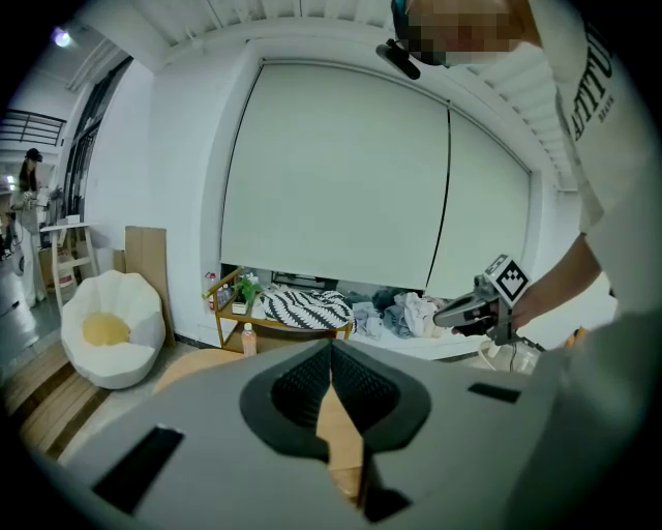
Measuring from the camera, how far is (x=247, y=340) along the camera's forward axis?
1.979 feet

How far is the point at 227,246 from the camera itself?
1.077 meters

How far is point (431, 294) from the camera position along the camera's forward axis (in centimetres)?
133.0

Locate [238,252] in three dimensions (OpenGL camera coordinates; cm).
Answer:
(-71.7, 9.2, -109.4)

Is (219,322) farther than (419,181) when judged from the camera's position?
No

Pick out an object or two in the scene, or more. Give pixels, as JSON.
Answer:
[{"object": "low shelf", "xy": [271, 325]}, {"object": "table", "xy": [197, 365]}]

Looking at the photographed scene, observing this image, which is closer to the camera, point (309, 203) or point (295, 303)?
point (295, 303)

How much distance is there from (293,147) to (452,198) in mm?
1396

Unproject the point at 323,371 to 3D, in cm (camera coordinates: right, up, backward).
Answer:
(-0.6, -7.2, -9.3)

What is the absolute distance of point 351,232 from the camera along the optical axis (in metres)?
1.130

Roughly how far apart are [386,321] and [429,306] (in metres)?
0.403

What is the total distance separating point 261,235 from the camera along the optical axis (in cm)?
108.2

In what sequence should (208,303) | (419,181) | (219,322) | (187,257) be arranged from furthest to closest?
(419,181)
(208,303)
(187,257)
(219,322)

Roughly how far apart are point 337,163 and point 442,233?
1056 mm

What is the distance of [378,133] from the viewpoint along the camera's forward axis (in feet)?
3.189

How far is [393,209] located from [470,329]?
3.449 ft

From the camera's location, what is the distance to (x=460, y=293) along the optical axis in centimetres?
137.7

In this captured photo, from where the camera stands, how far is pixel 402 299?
136.1 centimetres
